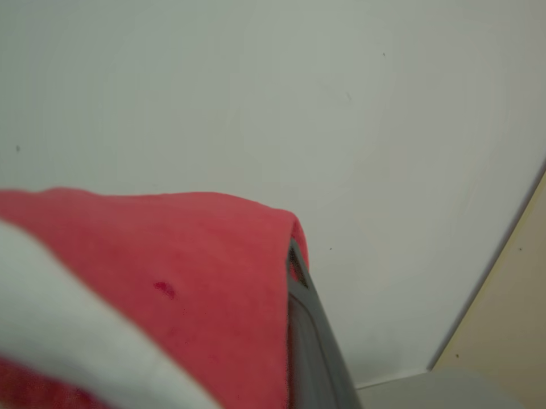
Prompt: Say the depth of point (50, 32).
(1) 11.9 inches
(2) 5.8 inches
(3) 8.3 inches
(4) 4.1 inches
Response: (1) 11.9 inches

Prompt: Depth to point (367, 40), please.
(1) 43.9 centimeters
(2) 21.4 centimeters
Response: (1) 43.9 centimeters

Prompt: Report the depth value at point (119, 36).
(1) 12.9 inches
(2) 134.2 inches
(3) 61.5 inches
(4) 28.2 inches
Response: (1) 12.9 inches

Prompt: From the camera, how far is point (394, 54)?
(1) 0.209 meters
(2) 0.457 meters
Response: (2) 0.457 meters

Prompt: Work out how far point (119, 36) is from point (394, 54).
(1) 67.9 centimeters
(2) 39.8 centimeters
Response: (2) 39.8 centimeters

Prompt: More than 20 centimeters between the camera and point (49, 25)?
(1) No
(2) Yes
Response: (2) Yes

